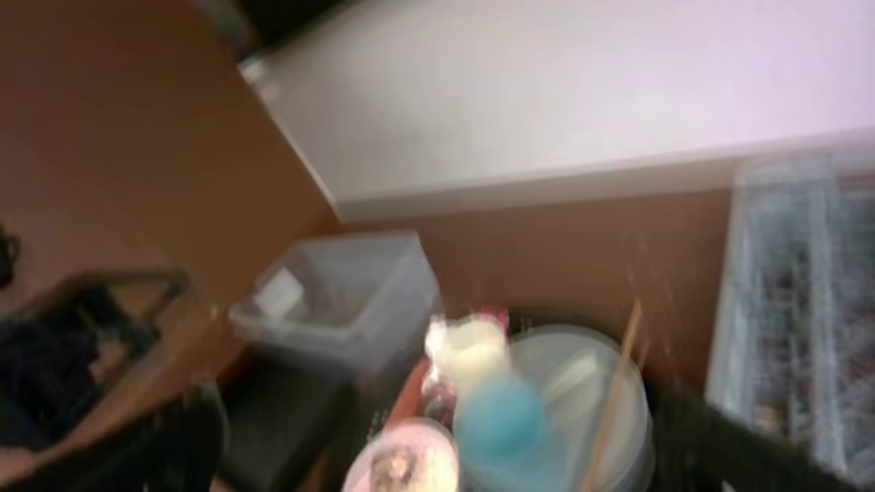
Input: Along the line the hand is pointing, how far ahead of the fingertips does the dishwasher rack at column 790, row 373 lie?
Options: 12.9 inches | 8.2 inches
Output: 8.2 inches
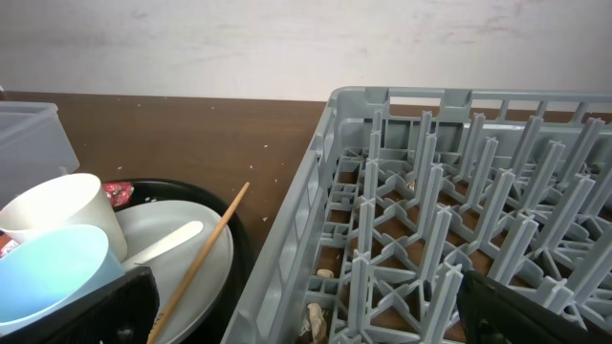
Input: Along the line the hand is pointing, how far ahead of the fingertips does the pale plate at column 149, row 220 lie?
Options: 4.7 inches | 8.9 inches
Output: 8.9 inches
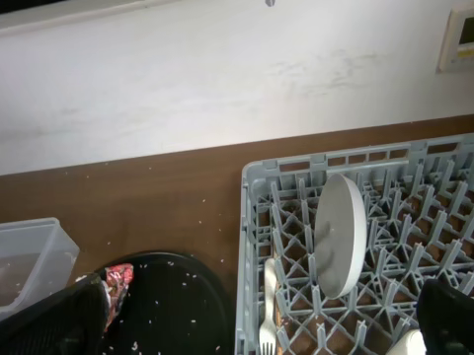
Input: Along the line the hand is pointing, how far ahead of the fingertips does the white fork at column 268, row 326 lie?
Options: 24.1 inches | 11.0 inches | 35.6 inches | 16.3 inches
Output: 11.0 inches
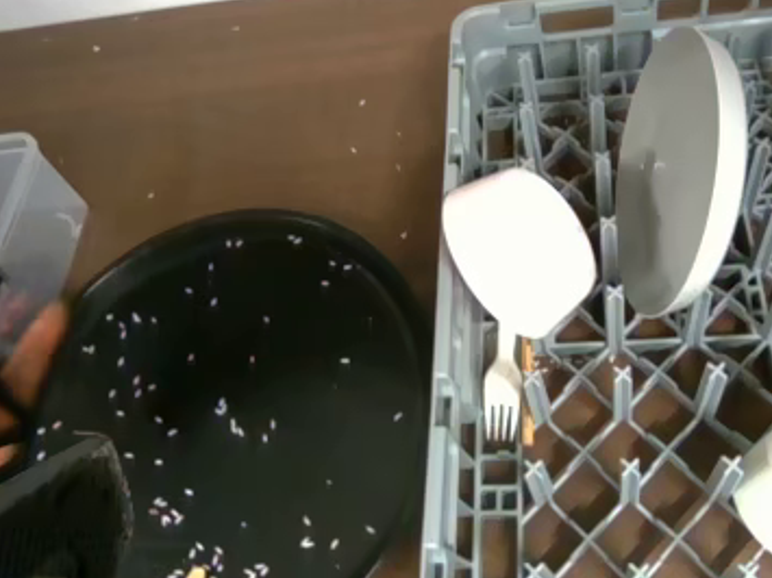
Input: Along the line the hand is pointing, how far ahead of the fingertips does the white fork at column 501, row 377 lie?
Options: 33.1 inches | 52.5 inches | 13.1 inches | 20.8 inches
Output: 13.1 inches
